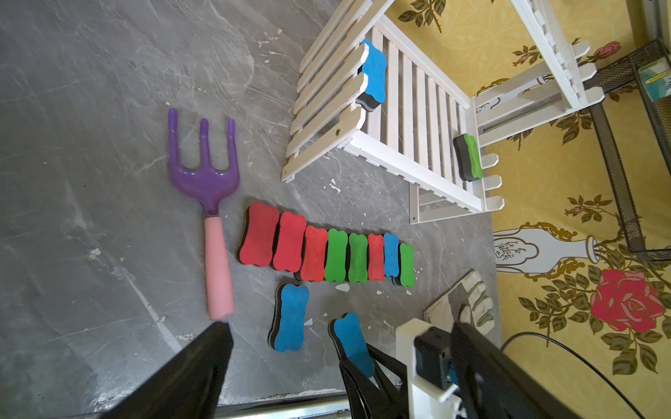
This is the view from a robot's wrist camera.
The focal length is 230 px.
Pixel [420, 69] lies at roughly 37.0 centimetres from the camera.
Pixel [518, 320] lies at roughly 67.2 centimetres from the camera.
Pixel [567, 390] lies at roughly 56.2 centimetres from the camera.
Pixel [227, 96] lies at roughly 31.6 centimetres from the camera.
